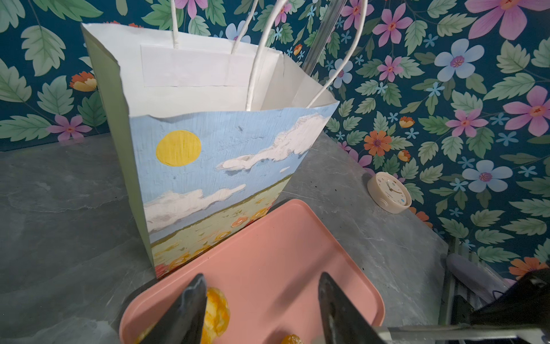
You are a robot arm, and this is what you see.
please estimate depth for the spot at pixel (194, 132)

around 13.0 cm

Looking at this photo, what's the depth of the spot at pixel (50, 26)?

around 28.2 cm

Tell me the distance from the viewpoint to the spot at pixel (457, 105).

around 51.4 cm

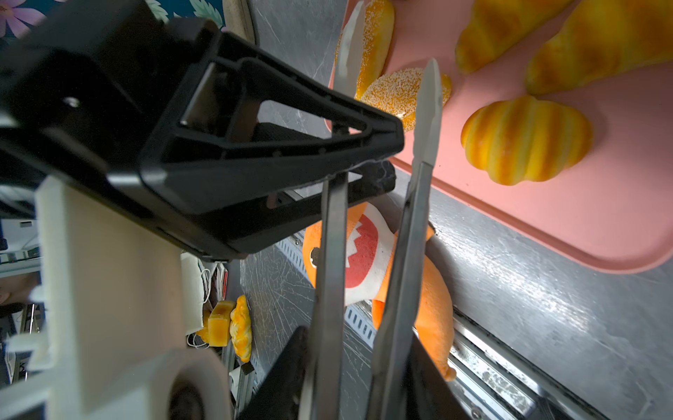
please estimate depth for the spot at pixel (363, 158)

around 8.8 cm

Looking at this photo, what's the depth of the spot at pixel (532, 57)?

around 19.5 cm

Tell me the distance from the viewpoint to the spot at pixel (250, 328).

around 65.2 cm

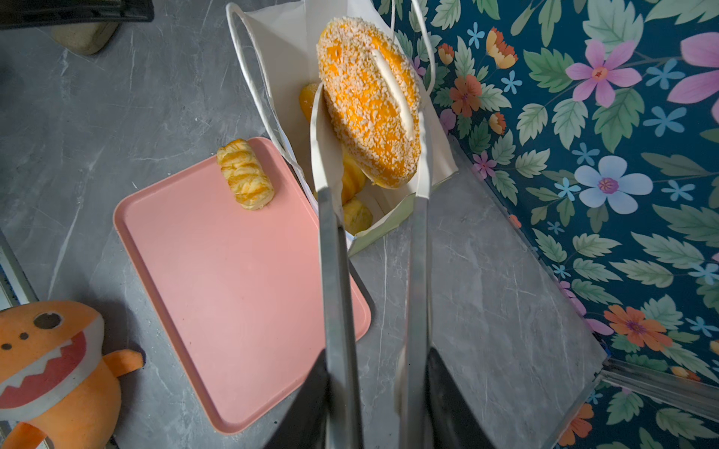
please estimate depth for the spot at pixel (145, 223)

around 40.5 cm

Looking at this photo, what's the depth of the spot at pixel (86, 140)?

around 41.9 cm

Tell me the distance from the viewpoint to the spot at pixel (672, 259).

around 35.2 cm

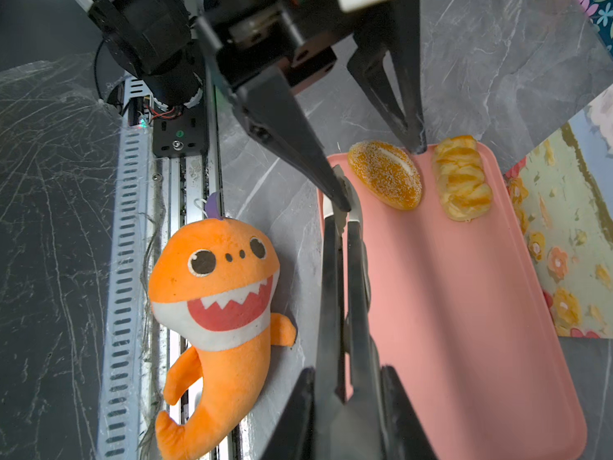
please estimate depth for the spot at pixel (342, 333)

around 10.2 cm

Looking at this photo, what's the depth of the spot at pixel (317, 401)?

around 7.8 cm

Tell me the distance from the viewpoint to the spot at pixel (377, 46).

around 15.2 cm

